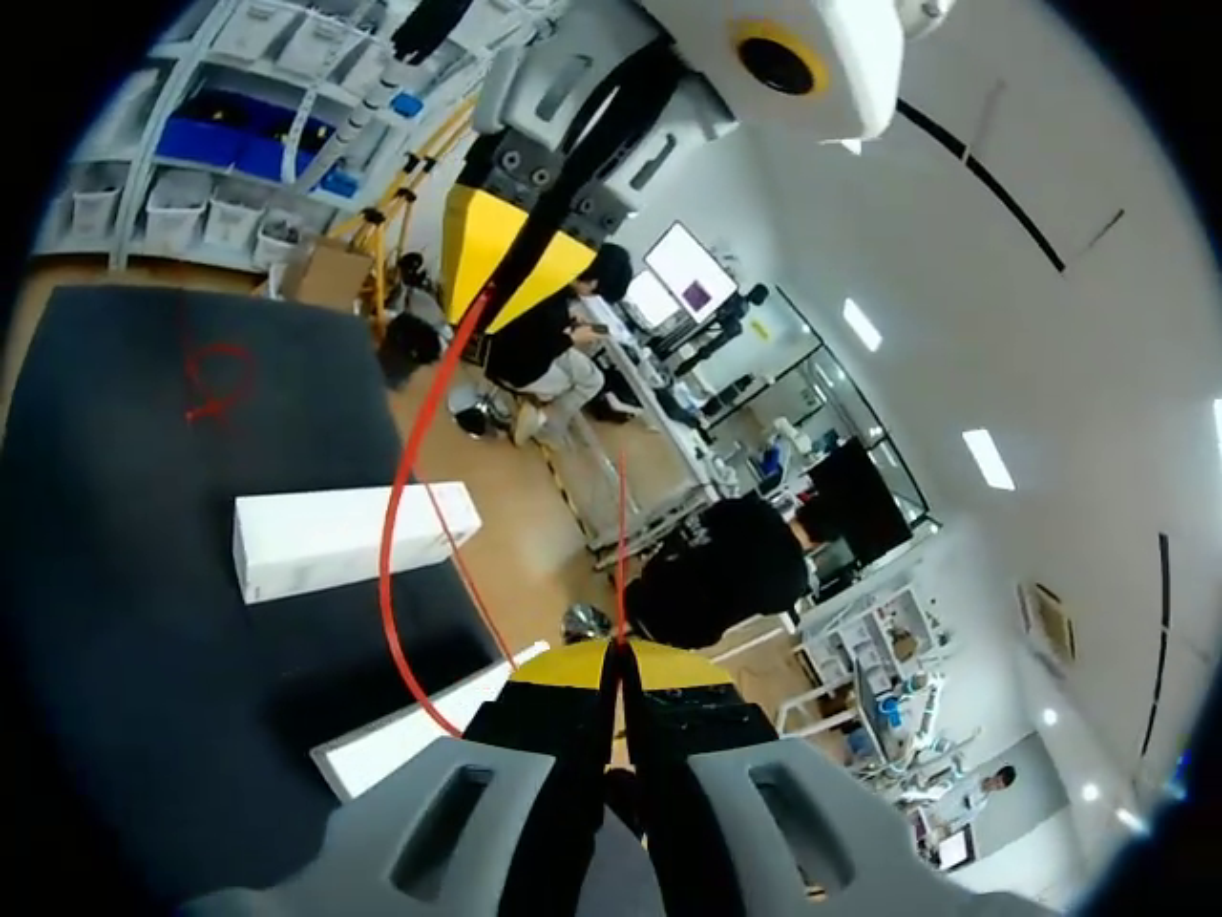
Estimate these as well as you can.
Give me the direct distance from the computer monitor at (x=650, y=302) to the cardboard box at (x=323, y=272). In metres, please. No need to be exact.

1.88 m.

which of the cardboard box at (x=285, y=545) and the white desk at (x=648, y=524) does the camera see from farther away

The white desk.

